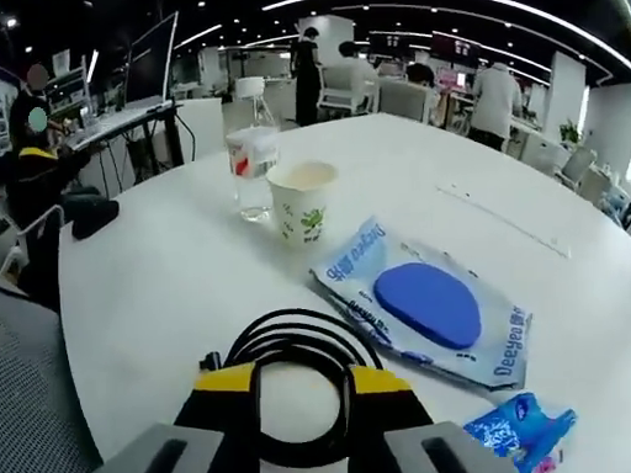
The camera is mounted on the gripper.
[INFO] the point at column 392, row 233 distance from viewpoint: 287 millimeters
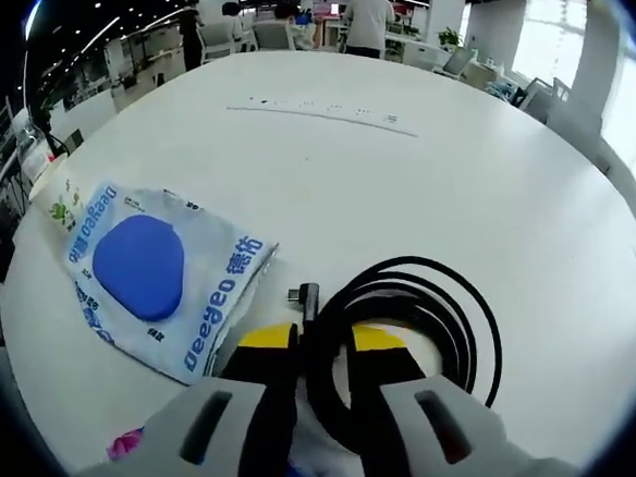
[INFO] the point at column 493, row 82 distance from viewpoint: 1549 millimeters
